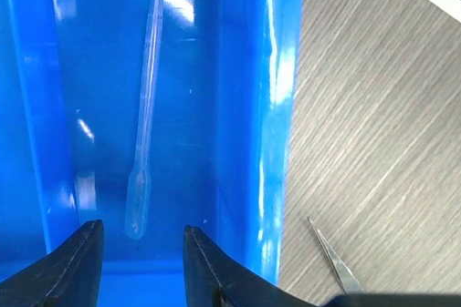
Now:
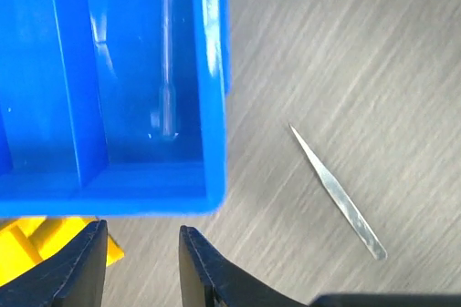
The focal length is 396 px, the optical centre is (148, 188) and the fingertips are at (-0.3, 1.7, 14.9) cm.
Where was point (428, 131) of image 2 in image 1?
[457, 228]
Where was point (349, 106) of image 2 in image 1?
[377, 199]
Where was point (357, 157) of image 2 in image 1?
[379, 253]
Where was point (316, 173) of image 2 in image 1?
[332, 267]
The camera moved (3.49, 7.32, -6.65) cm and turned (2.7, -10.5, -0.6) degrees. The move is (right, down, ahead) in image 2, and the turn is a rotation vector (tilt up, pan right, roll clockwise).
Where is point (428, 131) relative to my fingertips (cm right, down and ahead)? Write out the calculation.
Match in image 1: (457, 228)
Lens distortion: small
Without the rotation = (457, 228) rotated by (-2.7, 10.5, 0.6) degrees = (597, 261)
Shift in x = 597 − 428 = 169 px
Pixels from centre = 597 − 148 = 449 px
Depth = (focal length × move right − pixels from centre × move ahead) ÷ shift = (396 × 3.49 − 449 × (-6.65)) ÷ 169 = (1382.04 − (-2985.85)) ÷ 169 = 4367.89 ÷ 169 = 25.8 cm
Right of the camera ≈ 18.5 cm
Down from the camera ≈ -3.8 cm
From the fingertips = (right, down, depth) − fingertips = (18.5, -3.8, 25.8) − (-0.3, 1.7, 14.9) = (18.8, -5.5, 10.9) cm
Between the fingers? no
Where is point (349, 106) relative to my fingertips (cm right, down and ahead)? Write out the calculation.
Match in image 1: (377, 199)
Lens distortion: small
Without the rotation = (377, 199) rotated by (-2.7, 10.5, 0.6) degrees = (487, 224)
Shift in x = 487 − 349 = 138 px
Pixels from centre = 487 − 148 = 339 px
Depth = (focal length × move right − pixels from centre × move ahead) ÷ shift = (396 × 3.49 − 339 × (-6.65)) ÷ 138 = (1382.04 − (-2254.35)) ÷ 138 = 3636.39 ÷ 138 = 26.4 cm
Right of the camera ≈ 13.6 cm
Down from the camera ≈ -5.5 cm
From the fingertips = (right, down, depth) − fingertips = (13.6, -5.5, 26.4) − (-0.3, 1.7, 14.9) = (13.9, -7.2, 11.5) cm
Between the fingers? no
